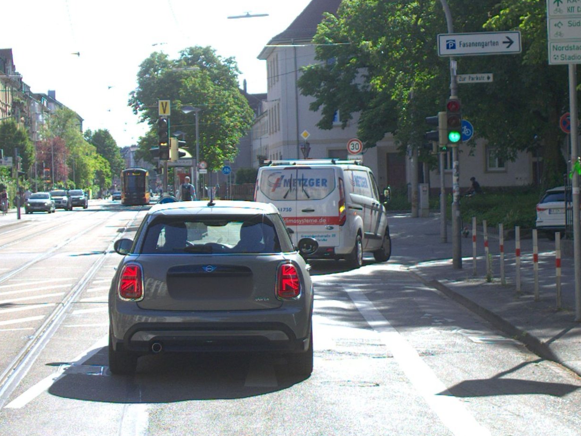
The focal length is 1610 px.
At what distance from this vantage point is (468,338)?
1636 centimetres

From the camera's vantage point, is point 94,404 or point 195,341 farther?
point 195,341

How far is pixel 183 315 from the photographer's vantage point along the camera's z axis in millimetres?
12501

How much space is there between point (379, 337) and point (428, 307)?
13.5ft

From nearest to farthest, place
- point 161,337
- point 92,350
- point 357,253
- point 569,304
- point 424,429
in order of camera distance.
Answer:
point 424,429
point 161,337
point 92,350
point 569,304
point 357,253

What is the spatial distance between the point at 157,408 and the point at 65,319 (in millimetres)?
7475

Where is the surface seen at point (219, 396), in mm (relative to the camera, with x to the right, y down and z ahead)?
(-514, 1284, 11672)

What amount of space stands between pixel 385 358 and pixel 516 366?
118cm

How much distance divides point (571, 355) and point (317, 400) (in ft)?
13.8

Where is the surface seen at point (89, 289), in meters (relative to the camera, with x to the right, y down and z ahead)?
(-2.89, 1.02, 23.17)

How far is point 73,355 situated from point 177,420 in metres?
3.86

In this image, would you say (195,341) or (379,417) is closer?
(379,417)

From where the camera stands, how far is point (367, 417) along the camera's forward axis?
10.7 meters

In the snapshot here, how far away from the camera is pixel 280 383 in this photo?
12.6 m

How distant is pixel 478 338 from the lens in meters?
16.5

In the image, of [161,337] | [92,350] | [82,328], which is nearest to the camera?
[161,337]

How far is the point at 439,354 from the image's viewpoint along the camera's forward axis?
49.3 feet

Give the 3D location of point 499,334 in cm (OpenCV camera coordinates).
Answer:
(221, 122, 1710)

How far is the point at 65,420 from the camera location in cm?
1036

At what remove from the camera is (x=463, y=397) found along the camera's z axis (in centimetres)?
1204

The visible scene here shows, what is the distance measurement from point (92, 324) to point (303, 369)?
4751 millimetres

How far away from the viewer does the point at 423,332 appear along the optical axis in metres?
17.1

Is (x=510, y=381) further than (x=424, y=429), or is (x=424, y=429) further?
(x=510, y=381)
